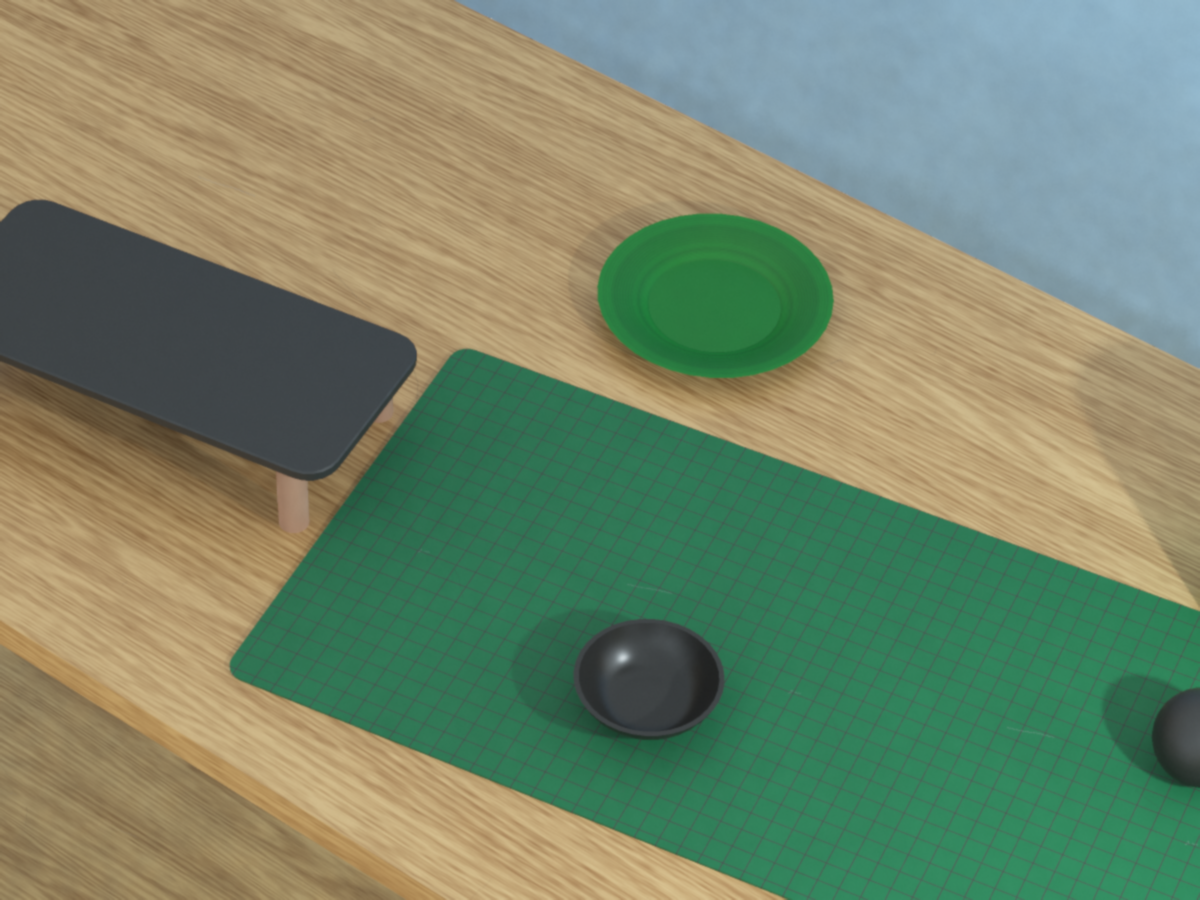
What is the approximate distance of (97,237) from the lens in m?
2.10

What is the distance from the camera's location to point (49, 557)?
78.96 inches

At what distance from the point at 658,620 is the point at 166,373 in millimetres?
339

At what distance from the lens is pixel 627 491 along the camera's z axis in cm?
205.3

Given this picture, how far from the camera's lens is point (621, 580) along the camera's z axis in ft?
6.57

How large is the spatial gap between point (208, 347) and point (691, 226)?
0.35 meters

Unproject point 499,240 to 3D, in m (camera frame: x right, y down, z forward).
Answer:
(-0.066, -0.138, 2.206)

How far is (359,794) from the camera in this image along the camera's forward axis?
1.89m

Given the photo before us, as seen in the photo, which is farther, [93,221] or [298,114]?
[298,114]

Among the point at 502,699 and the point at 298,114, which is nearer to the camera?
the point at 502,699

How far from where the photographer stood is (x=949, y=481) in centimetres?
206.9

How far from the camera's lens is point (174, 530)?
2.02m

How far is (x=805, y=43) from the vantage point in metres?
2.61

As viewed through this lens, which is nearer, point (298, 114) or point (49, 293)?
point (49, 293)

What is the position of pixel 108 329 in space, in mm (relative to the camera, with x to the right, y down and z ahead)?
(-300, -74, 2050)

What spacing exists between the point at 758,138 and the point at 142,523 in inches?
33.31

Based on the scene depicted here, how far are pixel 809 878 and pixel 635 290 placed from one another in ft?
1.53

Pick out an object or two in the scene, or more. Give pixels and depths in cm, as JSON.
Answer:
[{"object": "plate", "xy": [715, 295], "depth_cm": 217.0}]
